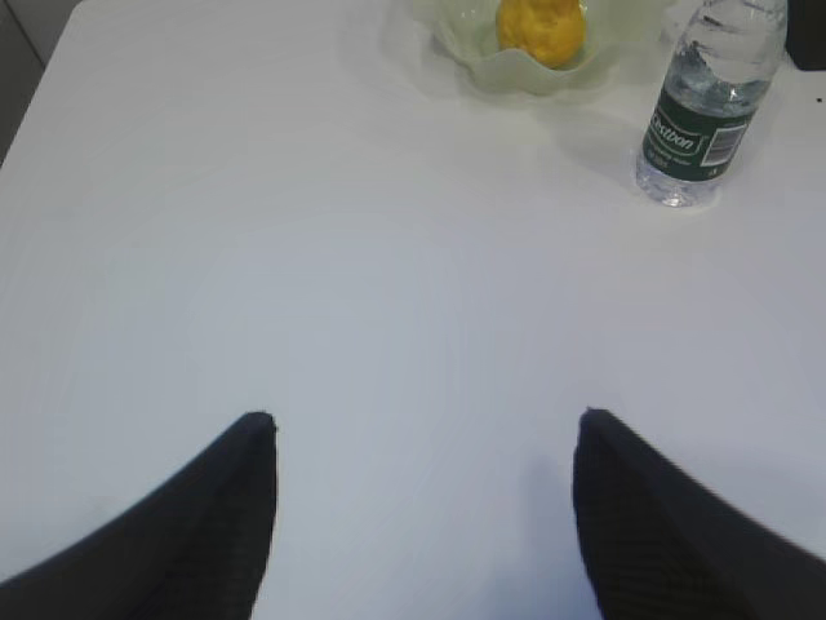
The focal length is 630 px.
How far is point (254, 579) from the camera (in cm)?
10.7
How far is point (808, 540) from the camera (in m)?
0.31
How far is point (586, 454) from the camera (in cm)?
11.1
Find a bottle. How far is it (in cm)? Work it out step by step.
Pixel: (729, 48)
Opposite edges: (666, 76), (753, 114)
Apparent size = √((753 - 666)² + (114 - 76)²) = 95 px
Real size ≈ 5.5 cm
Depth = focal length · real size / apparent size = 630 · 5.5 / 95 = 36.5 cm
